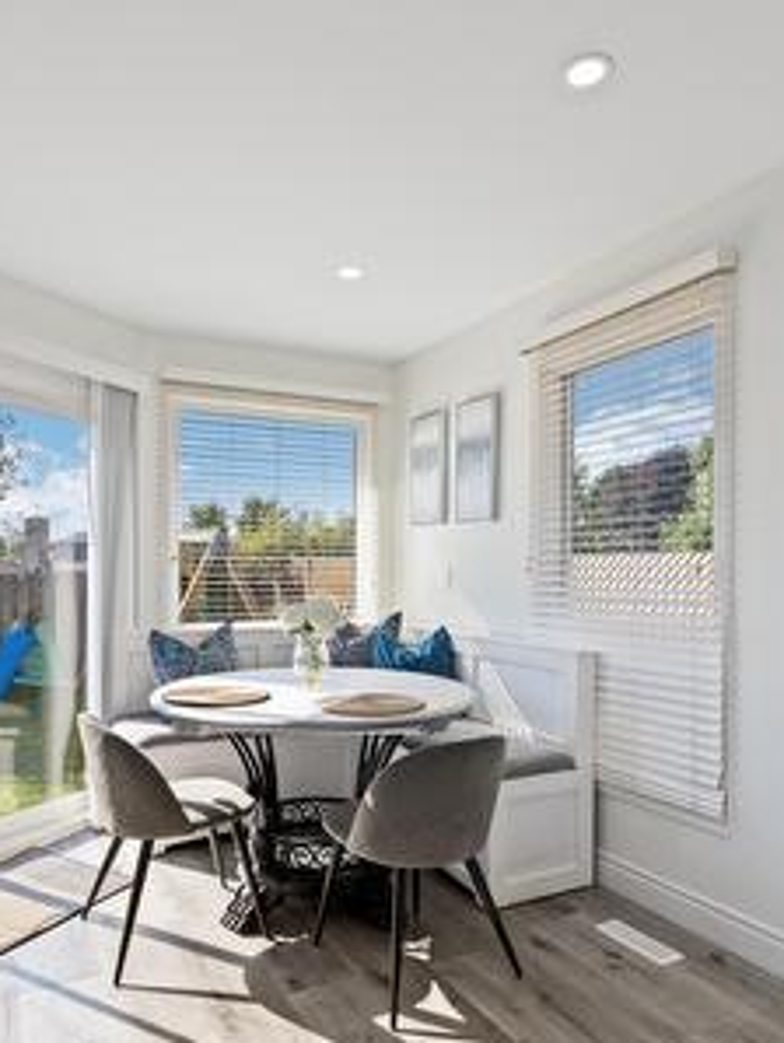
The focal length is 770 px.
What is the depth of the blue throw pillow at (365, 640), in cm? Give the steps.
Endpoints: (329, 639), (397, 639)
Physical size: about 35.3 cm
Apparent size = 397 - 329 = 68 px
Distance = focal length * physical size / apparent size = 770 * 35.3 / 68 = 399.7 cm
